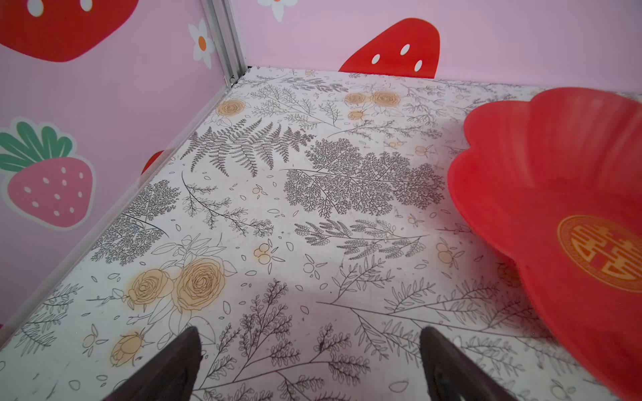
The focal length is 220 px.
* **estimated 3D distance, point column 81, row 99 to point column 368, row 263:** 12.5 inches.
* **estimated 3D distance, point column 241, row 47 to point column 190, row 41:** 3.8 inches.
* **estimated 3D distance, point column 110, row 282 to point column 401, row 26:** 17.8 inches.
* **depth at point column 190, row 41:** 13.5 inches.
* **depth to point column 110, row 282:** 7.0 inches.
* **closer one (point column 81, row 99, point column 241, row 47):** Point column 81, row 99.
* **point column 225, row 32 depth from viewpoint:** 15.0 inches.
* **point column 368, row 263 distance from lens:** 6.9 inches.
